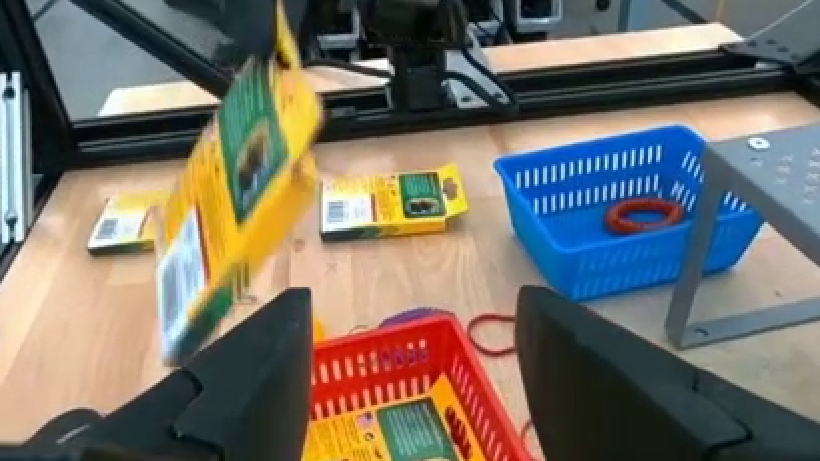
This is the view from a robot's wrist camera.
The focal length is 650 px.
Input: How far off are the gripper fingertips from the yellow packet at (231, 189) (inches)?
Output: roughly 4.2 inches
